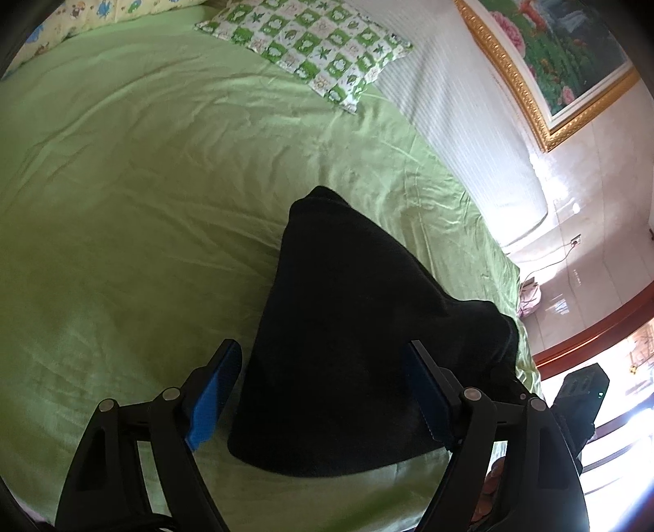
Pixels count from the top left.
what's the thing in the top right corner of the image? a gold-framed picture
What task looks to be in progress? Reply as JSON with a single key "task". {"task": "handling or folding a black cloth item on a bed"}
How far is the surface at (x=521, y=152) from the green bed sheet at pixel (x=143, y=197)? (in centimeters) approximately 95.2 centimeters
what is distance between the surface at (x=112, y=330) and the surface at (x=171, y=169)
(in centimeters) approximately 11.6 centimeters
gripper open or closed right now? The gripper is open.
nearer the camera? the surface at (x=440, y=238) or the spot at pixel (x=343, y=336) the spot at pixel (x=343, y=336)
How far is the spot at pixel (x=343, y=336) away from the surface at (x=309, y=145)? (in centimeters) approximately 22.4 centimeters
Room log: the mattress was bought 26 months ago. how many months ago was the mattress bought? The mattress was bought 26 months ago.
